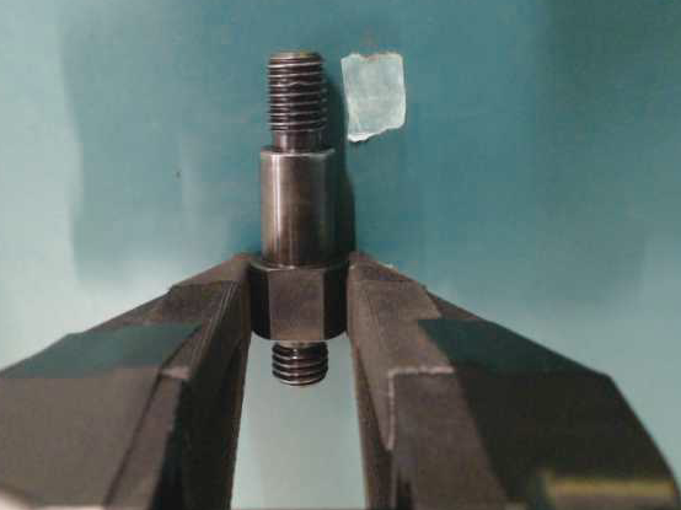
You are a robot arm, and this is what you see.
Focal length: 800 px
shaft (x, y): (x=298, y=204)
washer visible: 0
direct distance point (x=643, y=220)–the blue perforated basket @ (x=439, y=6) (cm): not in this picture
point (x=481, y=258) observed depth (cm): 16.7
